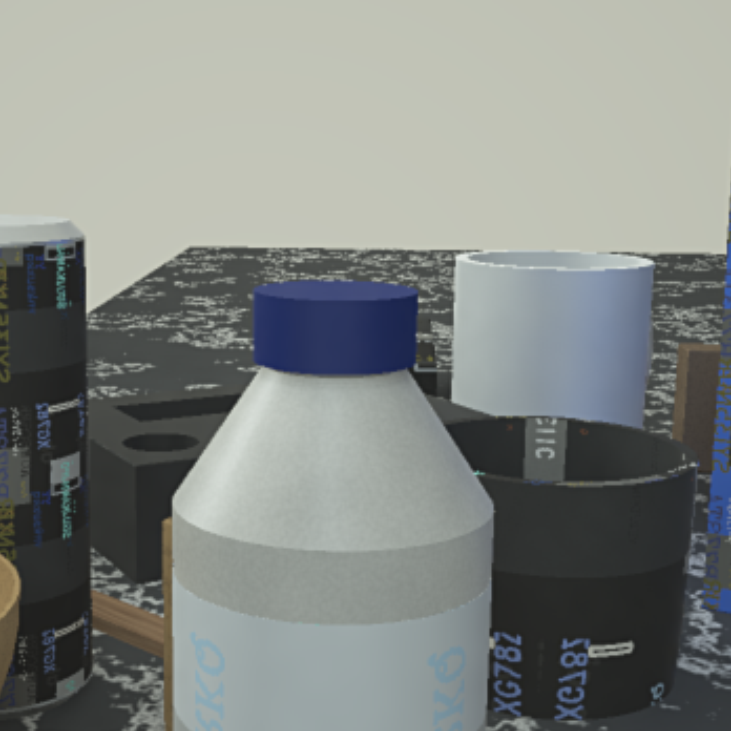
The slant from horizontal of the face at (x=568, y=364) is 90 deg.
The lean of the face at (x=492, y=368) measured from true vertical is 0 deg.
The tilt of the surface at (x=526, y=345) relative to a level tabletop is 90 deg.
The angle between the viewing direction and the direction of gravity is 80 deg.
